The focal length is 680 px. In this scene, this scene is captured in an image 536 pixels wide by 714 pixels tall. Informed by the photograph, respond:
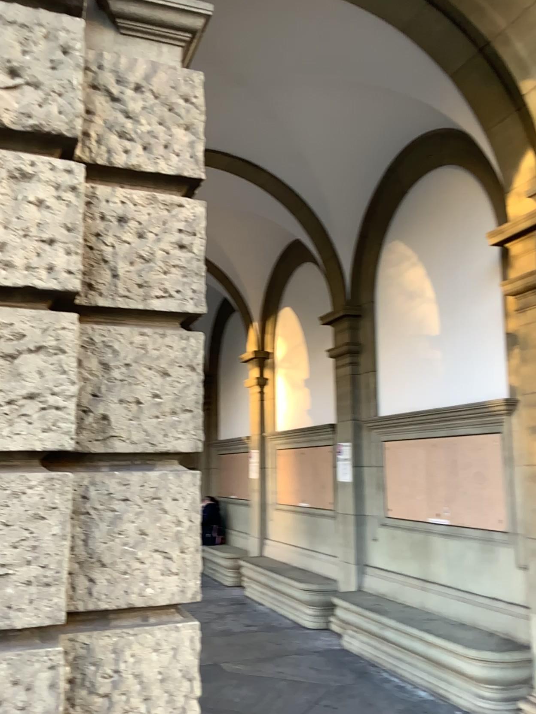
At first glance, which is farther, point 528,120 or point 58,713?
point 528,120

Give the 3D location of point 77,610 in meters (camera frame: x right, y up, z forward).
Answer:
(-0.62, -0.82, 2.20)

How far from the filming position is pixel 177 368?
242cm

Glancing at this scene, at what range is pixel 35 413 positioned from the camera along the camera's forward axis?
2.08 m

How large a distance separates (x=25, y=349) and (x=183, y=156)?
3.10 ft

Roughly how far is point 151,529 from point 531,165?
11.7ft

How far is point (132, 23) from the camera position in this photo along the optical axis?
259 centimetres

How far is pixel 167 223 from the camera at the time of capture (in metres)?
2.49

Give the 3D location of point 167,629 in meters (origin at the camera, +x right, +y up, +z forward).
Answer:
(-0.34, -0.92, 2.27)

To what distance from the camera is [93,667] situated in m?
2.15

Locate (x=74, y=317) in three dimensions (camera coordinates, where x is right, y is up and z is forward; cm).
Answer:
(-65, 13, 229)

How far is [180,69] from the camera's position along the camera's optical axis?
2.63 meters

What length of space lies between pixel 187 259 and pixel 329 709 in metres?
3.64

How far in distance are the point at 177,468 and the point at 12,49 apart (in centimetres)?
148

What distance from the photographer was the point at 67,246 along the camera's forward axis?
86.9 inches

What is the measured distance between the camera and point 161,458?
7.74ft

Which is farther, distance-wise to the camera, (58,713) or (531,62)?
(531,62)

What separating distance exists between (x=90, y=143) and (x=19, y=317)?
0.69m

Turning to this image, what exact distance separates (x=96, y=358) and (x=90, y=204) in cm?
53

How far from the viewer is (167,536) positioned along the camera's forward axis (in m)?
2.32
